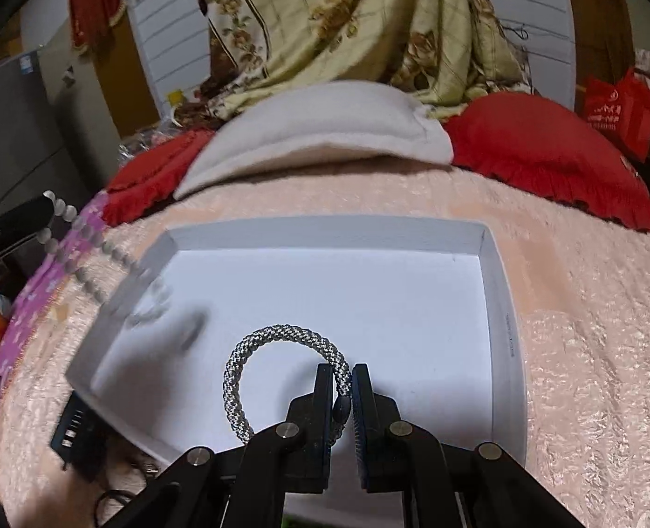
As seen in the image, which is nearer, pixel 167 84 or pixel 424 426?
pixel 424 426

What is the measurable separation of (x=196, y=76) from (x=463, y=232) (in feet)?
4.182

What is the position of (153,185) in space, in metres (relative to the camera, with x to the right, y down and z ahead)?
(-0.307, -0.151, 0.438)

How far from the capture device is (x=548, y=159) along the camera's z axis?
270 millimetres

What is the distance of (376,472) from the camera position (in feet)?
0.197

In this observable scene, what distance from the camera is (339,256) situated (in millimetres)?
249

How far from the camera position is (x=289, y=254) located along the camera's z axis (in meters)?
0.265

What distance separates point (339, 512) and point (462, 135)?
47.2cm

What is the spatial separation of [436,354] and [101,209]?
2.873 ft

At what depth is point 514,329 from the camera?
129 mm

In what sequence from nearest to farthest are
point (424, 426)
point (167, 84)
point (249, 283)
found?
point (424, 426), point (249, 283), point (167, 84)

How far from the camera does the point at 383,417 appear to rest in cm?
8.2

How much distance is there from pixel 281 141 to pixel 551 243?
34.9 cm

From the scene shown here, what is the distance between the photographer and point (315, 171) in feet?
1.336

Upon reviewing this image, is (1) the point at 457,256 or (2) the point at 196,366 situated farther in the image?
(1) the point at 457,256

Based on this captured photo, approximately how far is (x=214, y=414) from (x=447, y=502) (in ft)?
0.519

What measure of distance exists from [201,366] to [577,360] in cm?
26.5

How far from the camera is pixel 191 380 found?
180 millimetres

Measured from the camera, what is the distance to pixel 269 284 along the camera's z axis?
24.0 cm

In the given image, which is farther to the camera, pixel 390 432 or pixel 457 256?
pixel 457 256

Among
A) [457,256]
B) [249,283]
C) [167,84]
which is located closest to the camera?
[457,256]

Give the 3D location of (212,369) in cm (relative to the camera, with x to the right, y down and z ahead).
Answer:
(-8.2, 7.3, 18.4)

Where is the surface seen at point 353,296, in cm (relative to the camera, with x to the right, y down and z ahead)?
(2.1, 2.4, 21.1)
